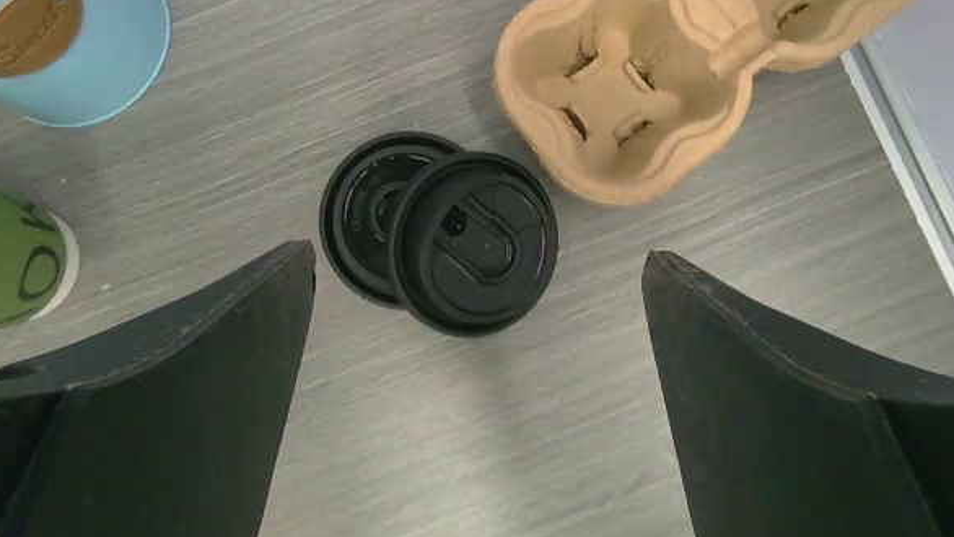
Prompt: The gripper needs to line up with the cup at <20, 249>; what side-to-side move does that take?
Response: left 21.1 cm

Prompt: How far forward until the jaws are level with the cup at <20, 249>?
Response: 8.1 cm

